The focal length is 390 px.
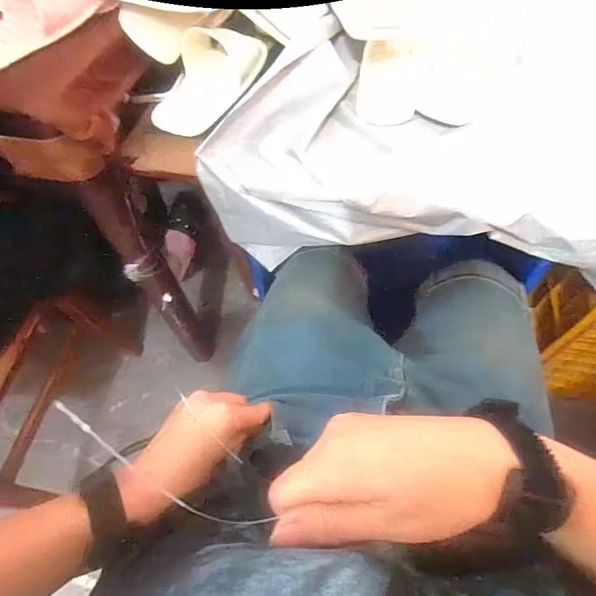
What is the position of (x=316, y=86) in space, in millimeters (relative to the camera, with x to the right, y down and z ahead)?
(26, -286, 533)

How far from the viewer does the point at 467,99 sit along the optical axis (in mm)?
527

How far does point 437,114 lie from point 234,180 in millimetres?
282

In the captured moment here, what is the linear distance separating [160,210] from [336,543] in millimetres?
1002

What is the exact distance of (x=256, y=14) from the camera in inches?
23.40

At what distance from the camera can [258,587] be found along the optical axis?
0.153 metres

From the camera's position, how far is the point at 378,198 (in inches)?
18.68

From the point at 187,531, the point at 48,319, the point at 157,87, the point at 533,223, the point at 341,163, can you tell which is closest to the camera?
the point at 187,531

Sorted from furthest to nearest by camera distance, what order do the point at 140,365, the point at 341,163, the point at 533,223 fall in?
the point at 140,365 → the point at 341,163 → the point at 533,223

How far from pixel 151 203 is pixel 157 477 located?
876 mm

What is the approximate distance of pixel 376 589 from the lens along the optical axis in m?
0.162

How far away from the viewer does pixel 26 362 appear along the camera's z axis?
0.734m

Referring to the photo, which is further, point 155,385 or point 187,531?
point 155,385

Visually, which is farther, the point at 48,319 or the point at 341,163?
the point at 48,319

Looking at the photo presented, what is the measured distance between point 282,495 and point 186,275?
1.000 meters

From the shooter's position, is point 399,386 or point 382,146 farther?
point 382,146

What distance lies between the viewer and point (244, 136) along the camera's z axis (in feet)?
1.686

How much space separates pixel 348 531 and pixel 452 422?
0.077 meters

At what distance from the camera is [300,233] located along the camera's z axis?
549mm

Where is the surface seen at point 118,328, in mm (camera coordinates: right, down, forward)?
(-460, 78, 1010)

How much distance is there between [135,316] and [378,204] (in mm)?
803

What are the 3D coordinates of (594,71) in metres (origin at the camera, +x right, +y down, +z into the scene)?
(0.434, -0.332, 0.577)

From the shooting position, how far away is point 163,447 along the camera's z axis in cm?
30.4
